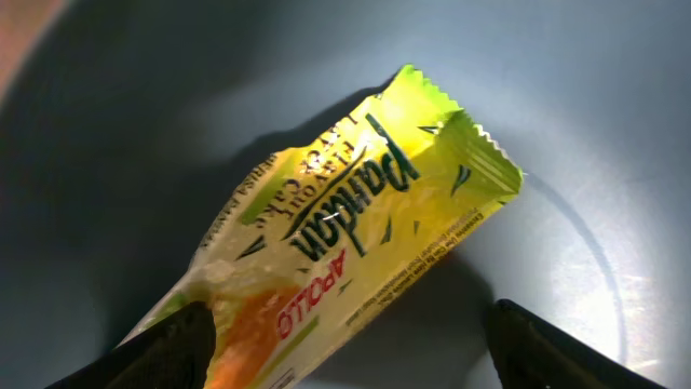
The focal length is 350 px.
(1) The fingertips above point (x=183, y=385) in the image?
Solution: Yes.
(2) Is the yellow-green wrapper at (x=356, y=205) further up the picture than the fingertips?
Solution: Yes.
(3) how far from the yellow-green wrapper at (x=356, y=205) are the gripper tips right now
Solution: The gap is 32 mm.
